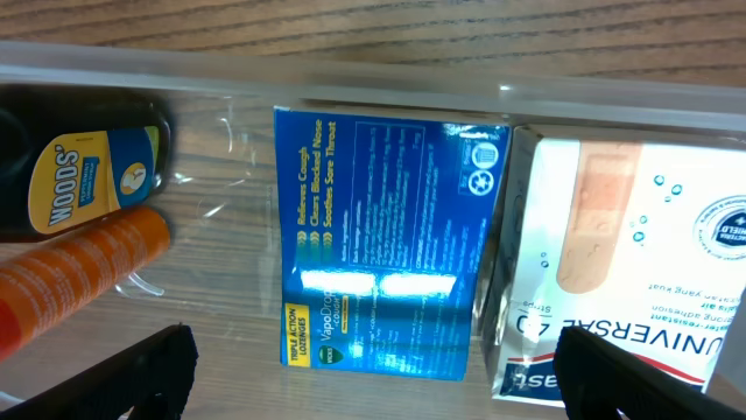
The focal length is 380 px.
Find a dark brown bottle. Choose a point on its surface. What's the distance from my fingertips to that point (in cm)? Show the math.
Where the fingertips would meet: pixel (368, 347), depth ~ 9.5 cm
Dark brown bottle: pixel (84, 134), depth ~ 12.8 cm
Forward = object depth - fingertip depth = 12.8 - 9.5 = 3.3 cm
Right of the fingertips ~ -9.8 cm
Down from the fingertips ~ -6.0 cm
Total distance = sqrt(forward**2 + right**2 + down**2) = sqrt(3.3**2 + (-9.8)**2 + (-6.0)**2) = 12.0 cm
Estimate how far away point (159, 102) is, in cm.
17.2
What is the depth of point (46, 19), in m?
0.166
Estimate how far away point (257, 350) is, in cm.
20.9
